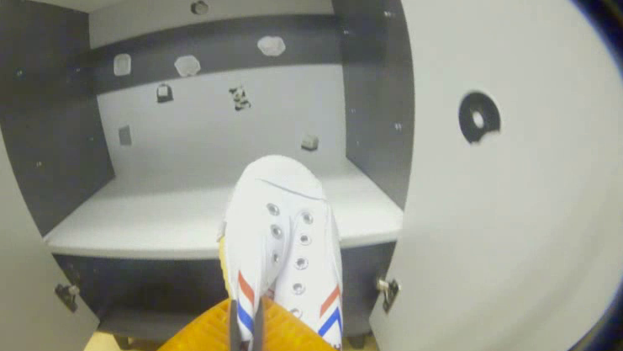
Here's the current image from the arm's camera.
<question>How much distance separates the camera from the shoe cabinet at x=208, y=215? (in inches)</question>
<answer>12.7 inches.</answer>
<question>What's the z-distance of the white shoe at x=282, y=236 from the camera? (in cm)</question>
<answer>15.2 centimetres.</answer>
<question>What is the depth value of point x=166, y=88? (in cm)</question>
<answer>41.8 centimetres.</answer>
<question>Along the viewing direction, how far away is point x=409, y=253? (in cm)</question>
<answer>28.0 centimetres.</answer>
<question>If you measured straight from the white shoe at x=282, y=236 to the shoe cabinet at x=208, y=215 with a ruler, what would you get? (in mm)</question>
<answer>205 millimetres.</answer>
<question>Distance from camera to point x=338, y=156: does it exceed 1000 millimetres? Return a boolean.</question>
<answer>False</answer>
